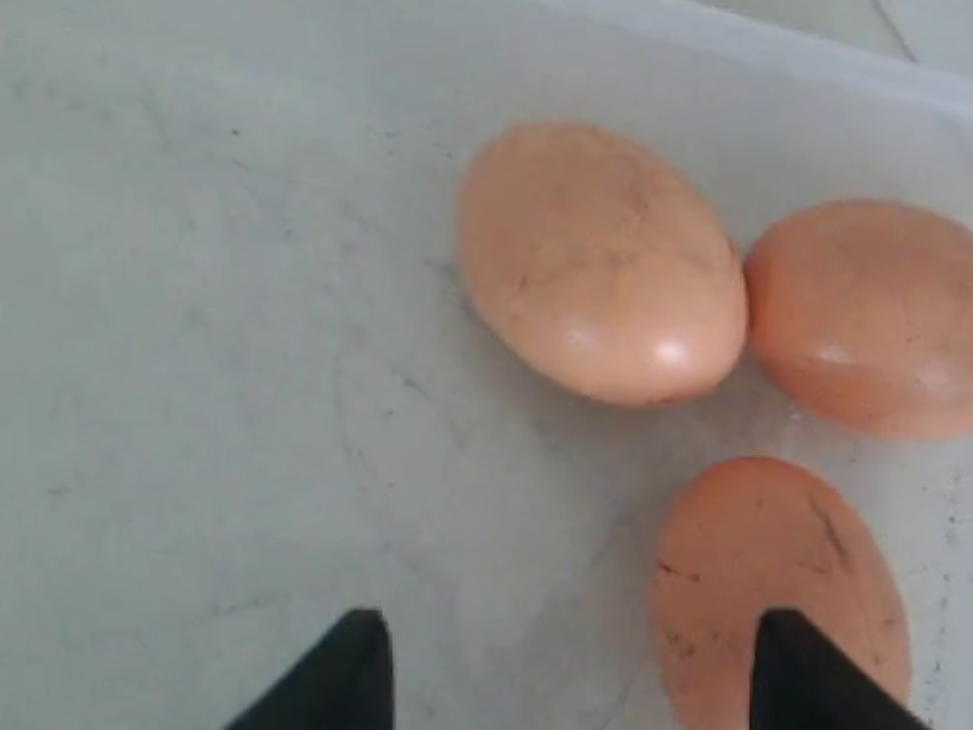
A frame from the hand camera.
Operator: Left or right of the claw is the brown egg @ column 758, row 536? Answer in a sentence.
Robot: With respect to the fingers, the brown egg @ column 758, row 536 is located on the right.
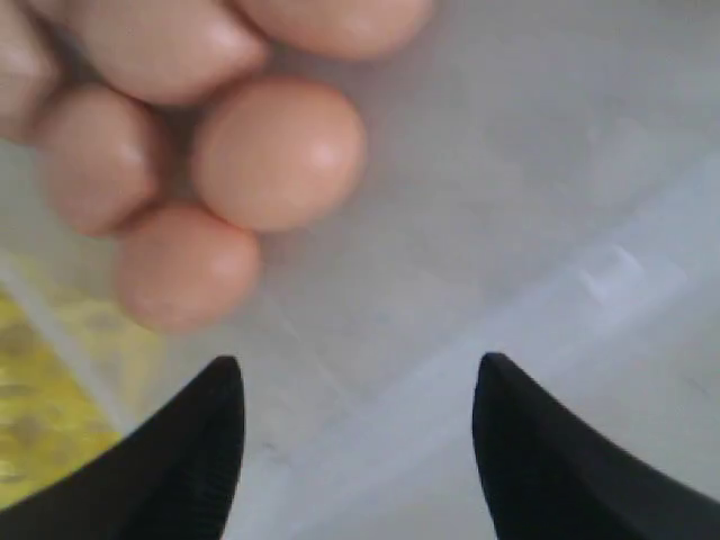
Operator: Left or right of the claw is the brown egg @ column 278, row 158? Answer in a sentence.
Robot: With respect to the fingers, the brown egg @ column 278, row 158 is located on the left.
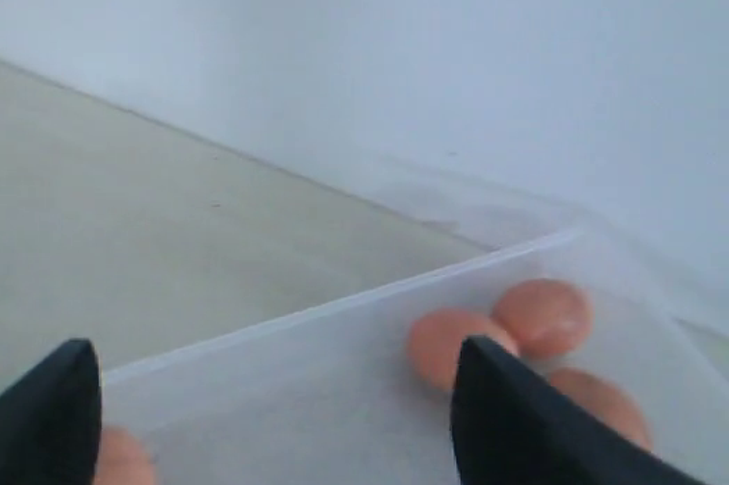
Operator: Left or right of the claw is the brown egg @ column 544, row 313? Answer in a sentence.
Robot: With respect to the fingers, the brown egg @ column 544, row 313 is located on the right.
